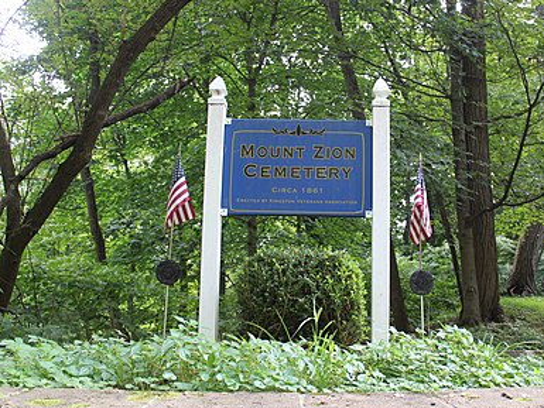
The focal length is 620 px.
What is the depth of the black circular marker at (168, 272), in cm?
476.6
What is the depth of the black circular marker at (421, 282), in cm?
502.7
